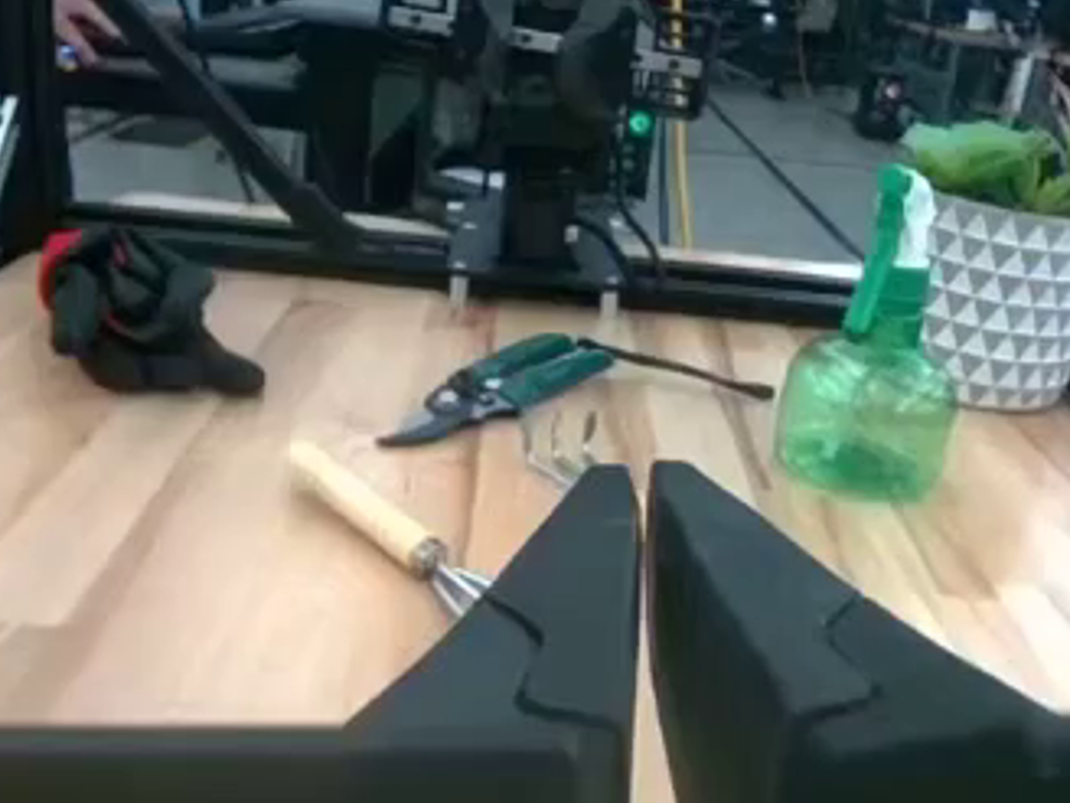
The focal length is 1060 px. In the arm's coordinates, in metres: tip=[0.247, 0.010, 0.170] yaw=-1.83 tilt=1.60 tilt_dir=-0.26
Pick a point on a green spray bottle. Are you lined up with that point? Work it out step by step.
Green spray bottle: at (866, 416)
Going straight down, the gripper lands: below the picture
Offset right in the picture ≈ 0.161 m
Offset up in the picture ≈ 0.369 m
Picture right, in the arm's axes = (cos(yaw), sin(yaw)) = (cos(-1.83), sin(-1.83)) = (-0.256, -0.967)
Picture up, in the arm's axes = (-sin(yaw), cos(yaw)) = (0.967, -0.256)
Move = offset right * picture right + offset up * picture up = 0.161 * (-0.256, -0.967) + 0.369 * (0.967, -0.256) = (0.316, -0.250) m
New position = tip + move = (0.247, 0.010) + (0.316, -0.250) = (0.563, -0.240) m
Distance to move = sqrt(0.316^2 + (-0.250)^2) = 0.403 m
Lined up (within 0.02 m)? 0.403 >= 0.02, so no
